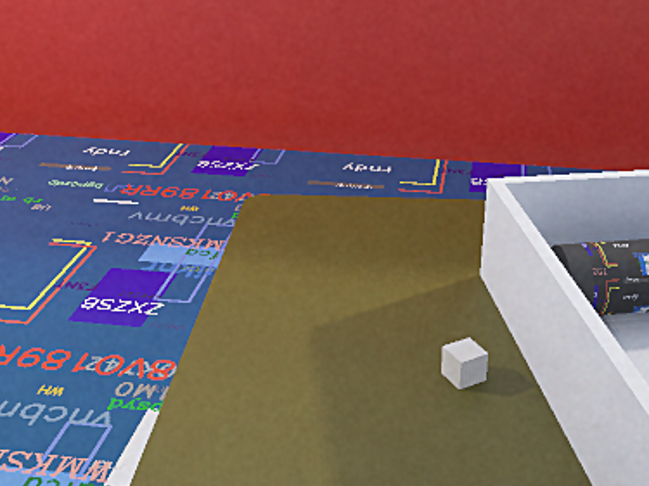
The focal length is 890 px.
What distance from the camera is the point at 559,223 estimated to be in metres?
0.609

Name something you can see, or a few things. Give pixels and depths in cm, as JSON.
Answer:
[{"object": "bottle", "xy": [644, 272], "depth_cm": 54.8}, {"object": "cube", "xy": [464, 364], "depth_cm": 50.5}]

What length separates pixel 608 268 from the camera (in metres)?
0.547

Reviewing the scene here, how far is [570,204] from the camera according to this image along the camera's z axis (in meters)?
0.603

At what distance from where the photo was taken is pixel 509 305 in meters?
0.564

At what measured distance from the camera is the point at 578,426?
0.453 m

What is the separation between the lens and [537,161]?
93.1 cm

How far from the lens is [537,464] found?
454 millimetres
